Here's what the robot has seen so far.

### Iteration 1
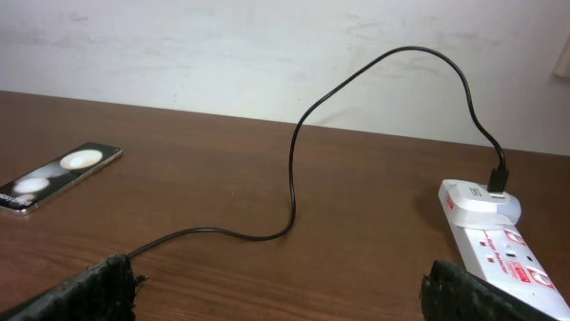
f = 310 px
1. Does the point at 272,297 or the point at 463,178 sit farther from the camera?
The point at 463,178
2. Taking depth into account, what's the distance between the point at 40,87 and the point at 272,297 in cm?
Roughly 74.6 cm

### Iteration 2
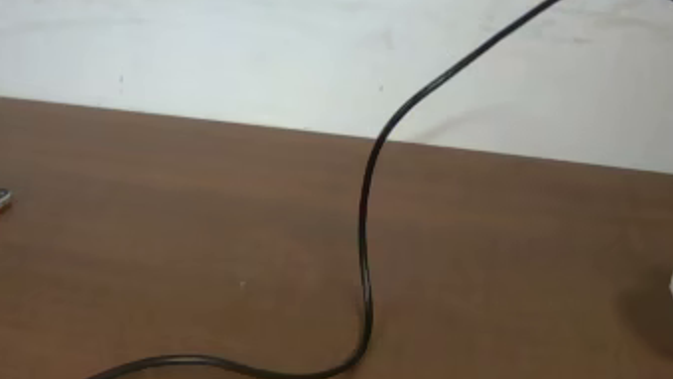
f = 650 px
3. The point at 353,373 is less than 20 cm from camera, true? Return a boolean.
False
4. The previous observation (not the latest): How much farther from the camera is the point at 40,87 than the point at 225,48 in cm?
Roughly 11.2 cm

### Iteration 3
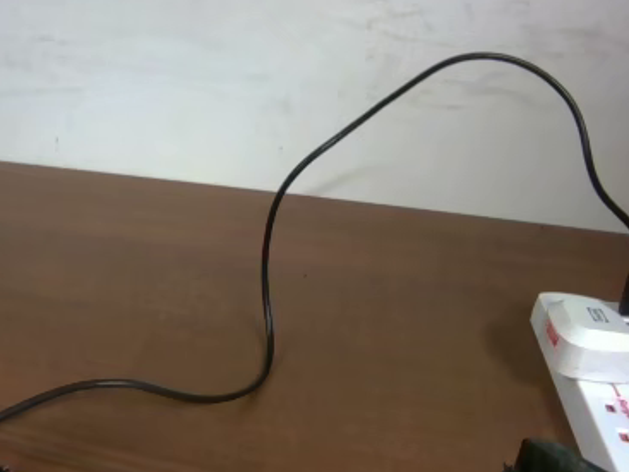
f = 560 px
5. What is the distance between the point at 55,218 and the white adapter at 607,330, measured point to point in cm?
Roughly 46.6 cm
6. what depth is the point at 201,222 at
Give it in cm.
Roughly 54.5 cm
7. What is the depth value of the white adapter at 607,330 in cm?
Roughly 34.7 cm

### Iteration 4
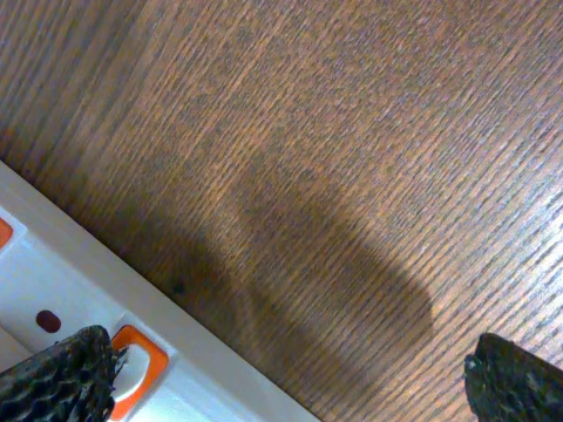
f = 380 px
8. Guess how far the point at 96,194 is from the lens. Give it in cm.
Roughly 12.1 cm
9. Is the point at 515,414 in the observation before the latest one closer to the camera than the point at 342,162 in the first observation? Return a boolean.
True
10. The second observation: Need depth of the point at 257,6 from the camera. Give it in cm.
Roughly 59.7 cm
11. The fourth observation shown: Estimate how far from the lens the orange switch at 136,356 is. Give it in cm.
Roughly 10.2 cm
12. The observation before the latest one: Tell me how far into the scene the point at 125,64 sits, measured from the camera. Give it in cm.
Roughly 57.9 cm
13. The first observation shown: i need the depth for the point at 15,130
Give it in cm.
Roughly 53.8 cm
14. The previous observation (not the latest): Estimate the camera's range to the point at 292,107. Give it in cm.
Roughly 58.8 cm
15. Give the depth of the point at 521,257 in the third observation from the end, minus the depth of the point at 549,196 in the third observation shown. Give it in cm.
-15.8 cm
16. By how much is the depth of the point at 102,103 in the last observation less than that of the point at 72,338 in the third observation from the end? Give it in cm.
24.6 cm
